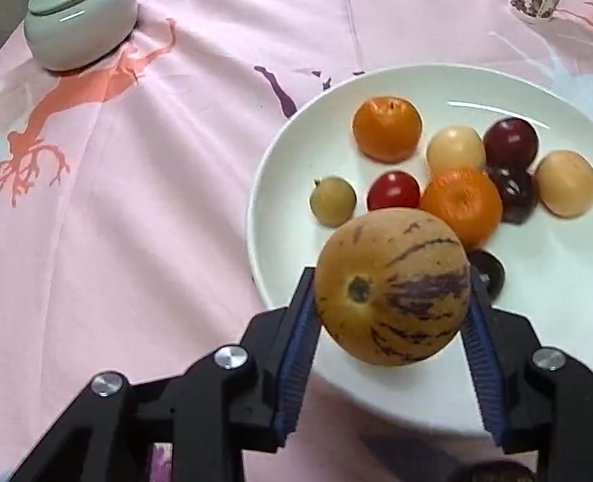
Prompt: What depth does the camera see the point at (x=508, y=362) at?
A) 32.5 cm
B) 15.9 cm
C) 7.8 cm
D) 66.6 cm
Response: C

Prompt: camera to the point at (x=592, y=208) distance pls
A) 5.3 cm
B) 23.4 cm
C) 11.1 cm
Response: B

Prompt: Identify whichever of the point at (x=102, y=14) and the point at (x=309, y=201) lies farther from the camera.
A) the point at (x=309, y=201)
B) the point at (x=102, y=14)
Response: B

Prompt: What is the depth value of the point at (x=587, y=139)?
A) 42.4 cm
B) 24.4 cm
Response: B

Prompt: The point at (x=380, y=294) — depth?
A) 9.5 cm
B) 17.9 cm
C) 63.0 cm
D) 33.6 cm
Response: A

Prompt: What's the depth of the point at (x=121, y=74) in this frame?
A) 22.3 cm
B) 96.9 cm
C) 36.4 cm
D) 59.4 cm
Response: C

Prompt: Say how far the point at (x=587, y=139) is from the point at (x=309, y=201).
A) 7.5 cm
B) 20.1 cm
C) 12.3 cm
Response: B

